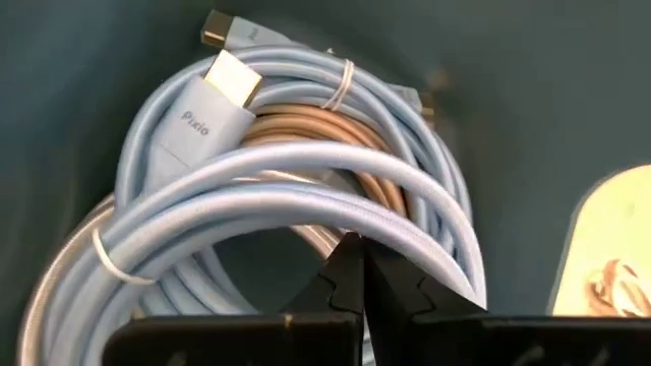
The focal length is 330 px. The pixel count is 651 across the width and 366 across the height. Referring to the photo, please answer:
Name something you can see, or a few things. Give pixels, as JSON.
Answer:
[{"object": "pale plug", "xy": [233, 78]}, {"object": "light-blue coil", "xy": [355, 216]}, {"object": "tan cable", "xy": [304, 128]}]

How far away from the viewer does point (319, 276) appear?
7.5 centimetres

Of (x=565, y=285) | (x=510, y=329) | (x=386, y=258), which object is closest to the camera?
(x=510, y=329)

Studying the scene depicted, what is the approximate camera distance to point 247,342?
0.036 metres

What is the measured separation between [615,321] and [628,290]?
26.6 centimetres

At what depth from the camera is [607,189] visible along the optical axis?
0.759ft

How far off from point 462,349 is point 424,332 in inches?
0.49

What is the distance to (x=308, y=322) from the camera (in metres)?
0.036

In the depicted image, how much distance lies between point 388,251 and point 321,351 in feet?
0.182

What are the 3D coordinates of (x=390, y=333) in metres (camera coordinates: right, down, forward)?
(0.014, 0.033, 0.072)

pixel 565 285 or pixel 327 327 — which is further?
pixel 565 285

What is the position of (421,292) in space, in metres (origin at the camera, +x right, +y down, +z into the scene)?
(0.019, 0.022, 0.067)

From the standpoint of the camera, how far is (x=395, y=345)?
0.228 feet

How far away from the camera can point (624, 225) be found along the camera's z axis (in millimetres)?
232

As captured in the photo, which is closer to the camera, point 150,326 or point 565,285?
point 150,326

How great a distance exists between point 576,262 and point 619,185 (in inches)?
2.76

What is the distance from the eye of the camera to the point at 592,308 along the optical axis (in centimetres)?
21.8

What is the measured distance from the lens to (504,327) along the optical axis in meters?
0.035
